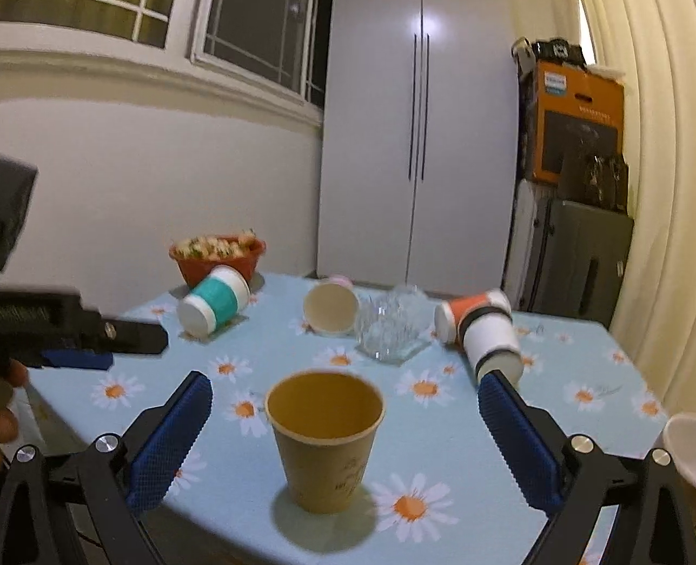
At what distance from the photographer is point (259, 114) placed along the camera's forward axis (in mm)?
1132

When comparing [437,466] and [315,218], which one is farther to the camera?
[315,218]

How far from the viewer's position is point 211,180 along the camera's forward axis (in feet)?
3.183

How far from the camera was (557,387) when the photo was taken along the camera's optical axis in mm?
331

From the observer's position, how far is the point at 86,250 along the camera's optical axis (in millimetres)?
573

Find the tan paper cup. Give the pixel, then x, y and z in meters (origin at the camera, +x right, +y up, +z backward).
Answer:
[325, 446], at (-0.011, -0.083, -0.154)

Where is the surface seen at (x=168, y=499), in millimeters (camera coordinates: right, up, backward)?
(-128, -157, -176)

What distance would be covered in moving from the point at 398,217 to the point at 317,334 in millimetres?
1307

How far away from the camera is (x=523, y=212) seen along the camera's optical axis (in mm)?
1367

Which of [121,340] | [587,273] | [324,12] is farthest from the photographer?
[324,12]

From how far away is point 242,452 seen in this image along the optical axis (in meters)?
0.237

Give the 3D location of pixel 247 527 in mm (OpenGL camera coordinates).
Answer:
(-66, -163, -169)

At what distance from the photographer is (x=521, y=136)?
136.4 centimetres

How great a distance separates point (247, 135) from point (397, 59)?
91.7 centimetres

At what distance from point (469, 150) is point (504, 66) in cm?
50.8

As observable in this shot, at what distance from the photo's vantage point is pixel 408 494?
208 mm

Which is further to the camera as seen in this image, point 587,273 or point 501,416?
point 587,273

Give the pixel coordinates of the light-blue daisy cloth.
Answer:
(455, 563)

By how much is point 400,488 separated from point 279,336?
27.1 centimetres
